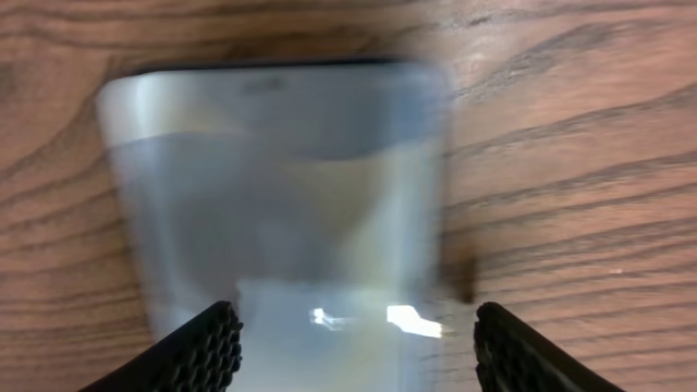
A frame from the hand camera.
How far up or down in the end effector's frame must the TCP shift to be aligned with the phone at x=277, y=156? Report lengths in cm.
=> 4.0cm up
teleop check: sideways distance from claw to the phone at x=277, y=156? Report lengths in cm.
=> 1.8cm to the left
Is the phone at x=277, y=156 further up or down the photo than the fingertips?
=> up
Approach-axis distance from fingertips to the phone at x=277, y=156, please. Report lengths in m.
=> 0.019m
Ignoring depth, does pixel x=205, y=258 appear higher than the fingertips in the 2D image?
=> yes
